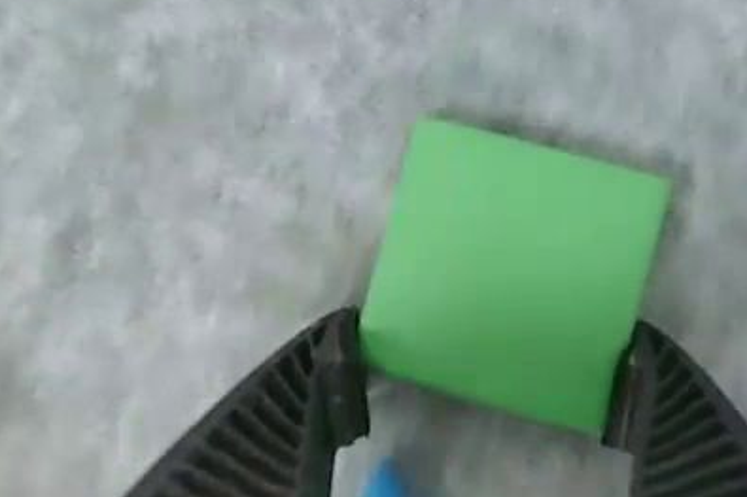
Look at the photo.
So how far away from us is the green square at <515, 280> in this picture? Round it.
About 4 in.

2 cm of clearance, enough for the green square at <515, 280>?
Nope.

